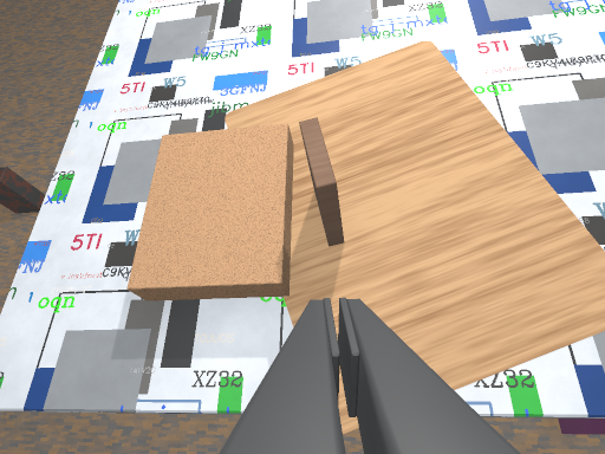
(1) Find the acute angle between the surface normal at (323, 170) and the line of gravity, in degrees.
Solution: 0 degrees
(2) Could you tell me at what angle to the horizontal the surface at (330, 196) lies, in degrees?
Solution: 90 degrees
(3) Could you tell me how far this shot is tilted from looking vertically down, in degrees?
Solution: 29 degrees
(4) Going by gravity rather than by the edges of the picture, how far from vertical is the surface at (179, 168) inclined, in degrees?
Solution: 90 degrees
